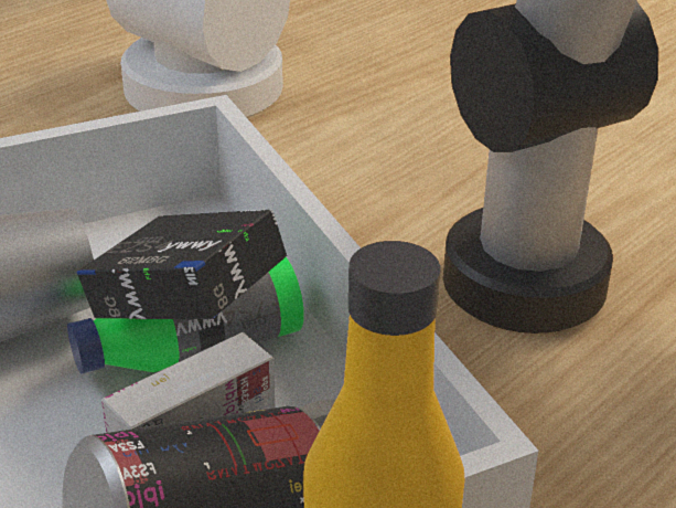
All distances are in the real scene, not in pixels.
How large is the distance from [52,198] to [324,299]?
219mm

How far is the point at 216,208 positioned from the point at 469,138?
0.228 metres

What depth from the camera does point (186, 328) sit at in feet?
2.124

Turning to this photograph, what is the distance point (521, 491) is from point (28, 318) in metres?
0.304

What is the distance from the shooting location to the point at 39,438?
625 mm

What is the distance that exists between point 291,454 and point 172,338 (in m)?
0.157

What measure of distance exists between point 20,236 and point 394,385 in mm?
345

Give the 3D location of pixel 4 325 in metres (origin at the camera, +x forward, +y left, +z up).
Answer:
(0.651, 0.191, -0.041)

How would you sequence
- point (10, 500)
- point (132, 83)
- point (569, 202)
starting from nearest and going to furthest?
point (10, 500)
point (569, 202)
point (132, 83)

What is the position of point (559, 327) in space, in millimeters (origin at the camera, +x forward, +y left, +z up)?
(706, -140, -46)

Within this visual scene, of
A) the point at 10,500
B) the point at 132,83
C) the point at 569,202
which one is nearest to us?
the point at 10,500

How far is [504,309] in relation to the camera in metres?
0.701

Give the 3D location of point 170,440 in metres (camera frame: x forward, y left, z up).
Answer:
(0.496, 0.073, -0.081)

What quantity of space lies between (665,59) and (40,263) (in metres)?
0.658

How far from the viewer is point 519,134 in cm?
63.2

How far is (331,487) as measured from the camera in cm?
40.0

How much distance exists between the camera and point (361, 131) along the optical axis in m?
0.930

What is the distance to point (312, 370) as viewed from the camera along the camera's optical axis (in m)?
0.675

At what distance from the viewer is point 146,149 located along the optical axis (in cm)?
79.5

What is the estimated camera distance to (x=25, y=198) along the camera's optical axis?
774 millimetres

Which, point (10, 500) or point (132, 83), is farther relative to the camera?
point (132, 83)

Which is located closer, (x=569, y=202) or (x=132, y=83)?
(x=569, y=202)

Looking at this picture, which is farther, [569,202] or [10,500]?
[569,202]
